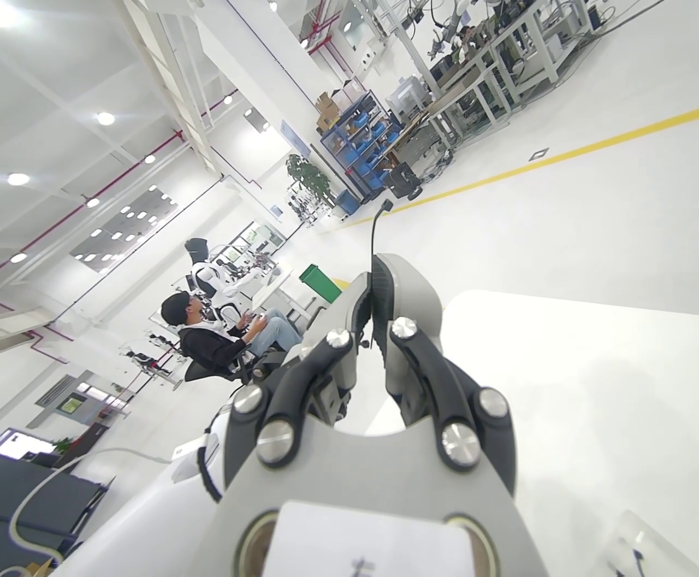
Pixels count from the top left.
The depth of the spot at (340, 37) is 218.1 in.
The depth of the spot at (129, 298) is 205.4 in.
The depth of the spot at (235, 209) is 244.2 in.
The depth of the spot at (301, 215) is 244.8 in.
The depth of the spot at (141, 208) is 216.9 in.
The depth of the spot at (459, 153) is 137.6 in.
